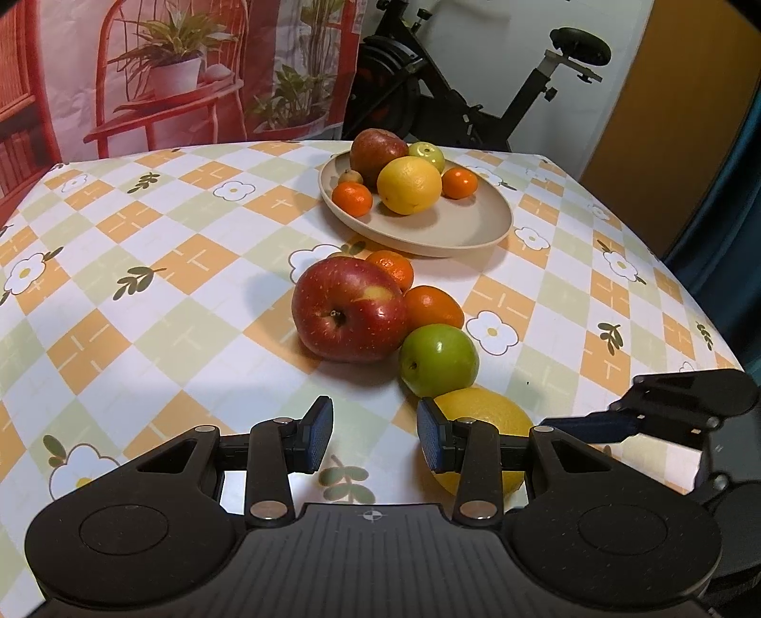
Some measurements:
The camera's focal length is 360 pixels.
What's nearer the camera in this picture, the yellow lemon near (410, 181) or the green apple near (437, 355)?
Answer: The green apple.
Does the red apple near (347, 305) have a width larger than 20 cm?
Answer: No.
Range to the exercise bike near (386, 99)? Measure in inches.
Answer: 46.5 in.
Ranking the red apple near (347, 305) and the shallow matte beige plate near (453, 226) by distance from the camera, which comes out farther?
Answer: The shallow matte beige plate.
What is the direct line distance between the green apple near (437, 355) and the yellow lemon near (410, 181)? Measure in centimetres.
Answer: 17.9 cm.
